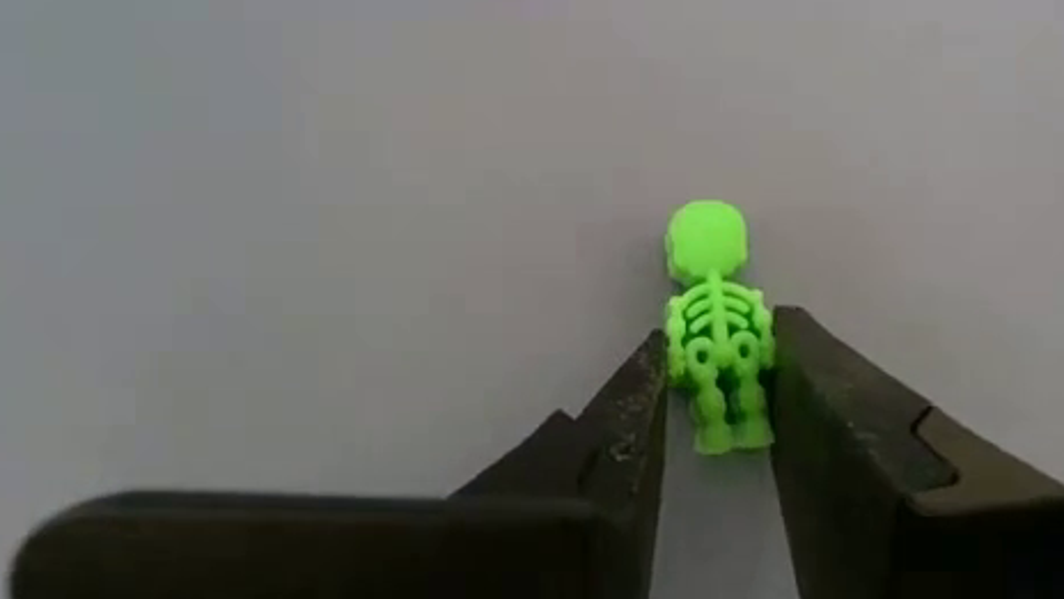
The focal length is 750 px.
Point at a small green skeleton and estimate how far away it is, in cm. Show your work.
Location: (716, 315)
Endpoints: (710, 204), (728, 451)
Size in the image = sqrt((728 - 710)^2 + (451 - 204)^2) = 248 px
Physical size: about 3.2 cm
Distance from the camera = focal length * physical size / size in the image = 750 * 3.2 / 248 = 9.7 cm
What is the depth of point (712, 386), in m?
0.10
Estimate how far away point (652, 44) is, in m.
0.12
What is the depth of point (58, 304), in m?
0.11
